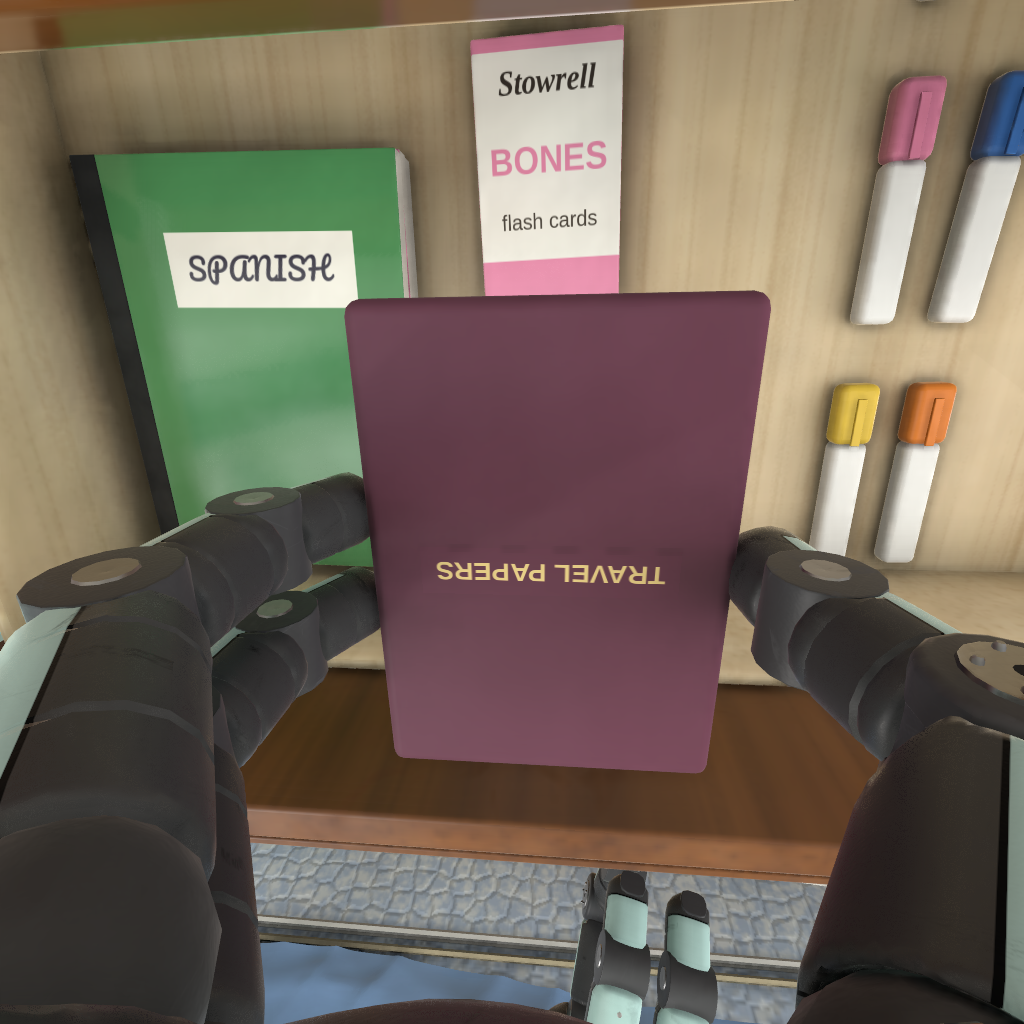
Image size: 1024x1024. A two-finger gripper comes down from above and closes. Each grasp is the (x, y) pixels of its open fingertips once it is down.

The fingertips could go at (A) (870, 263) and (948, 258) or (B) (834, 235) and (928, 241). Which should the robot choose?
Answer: B

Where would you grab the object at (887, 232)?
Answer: [[847, 214], [927, 212]]

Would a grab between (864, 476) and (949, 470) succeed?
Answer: Yes

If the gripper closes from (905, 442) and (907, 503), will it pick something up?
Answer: No

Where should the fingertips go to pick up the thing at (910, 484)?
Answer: [[872, 473], [941, 473]]

